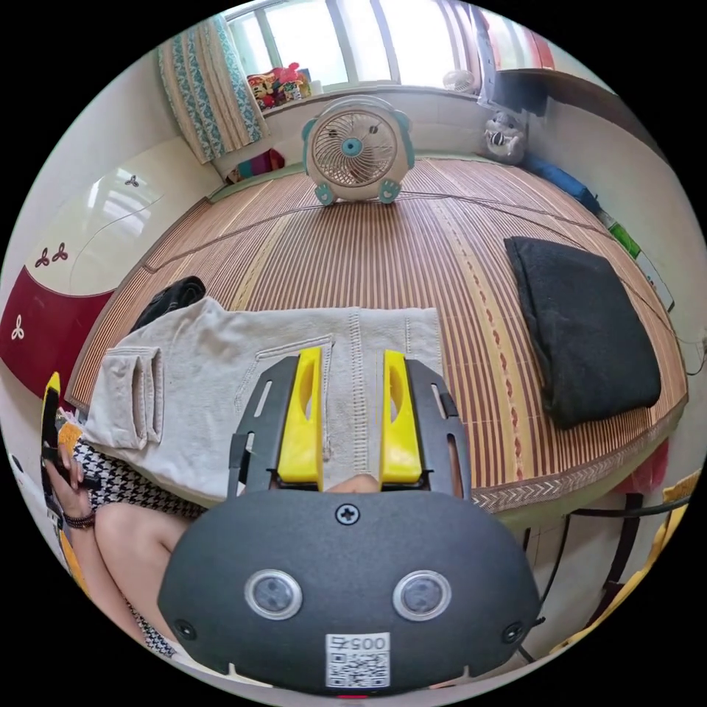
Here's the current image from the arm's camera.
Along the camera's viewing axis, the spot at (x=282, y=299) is 39.3 cm out.
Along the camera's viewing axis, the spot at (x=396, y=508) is 4.6 cm out.
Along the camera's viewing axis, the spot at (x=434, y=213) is 47.4 cm out.
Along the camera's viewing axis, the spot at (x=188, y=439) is 27.8 cm out.
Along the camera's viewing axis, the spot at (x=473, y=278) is 34.6 cm out.
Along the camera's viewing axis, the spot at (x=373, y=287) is 37.1 cm out.
